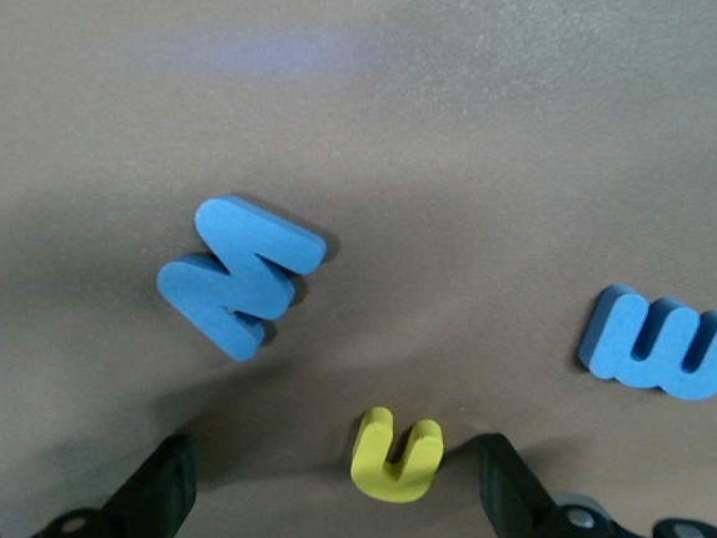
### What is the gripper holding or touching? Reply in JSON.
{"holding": null, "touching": null}

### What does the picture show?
Foam-like letters in blue and yellow lie on a plain greyish surface, with the two dark fingers of a gripper at the bottom edge.

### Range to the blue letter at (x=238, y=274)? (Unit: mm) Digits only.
121

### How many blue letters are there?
Two blue letters

